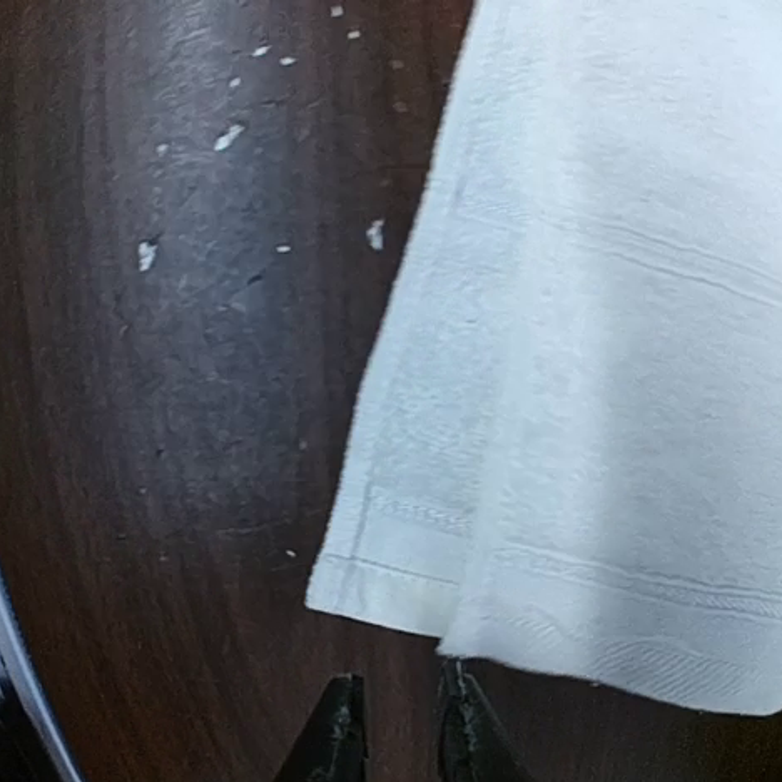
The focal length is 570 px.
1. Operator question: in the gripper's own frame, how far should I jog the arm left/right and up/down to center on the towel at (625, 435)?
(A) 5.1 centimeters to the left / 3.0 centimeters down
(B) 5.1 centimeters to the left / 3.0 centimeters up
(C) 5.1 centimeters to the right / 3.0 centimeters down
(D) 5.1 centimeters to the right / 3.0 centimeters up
(D)
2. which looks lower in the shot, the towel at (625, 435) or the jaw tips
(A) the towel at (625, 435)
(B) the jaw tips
(B)
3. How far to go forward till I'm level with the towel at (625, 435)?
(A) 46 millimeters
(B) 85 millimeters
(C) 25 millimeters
(A)
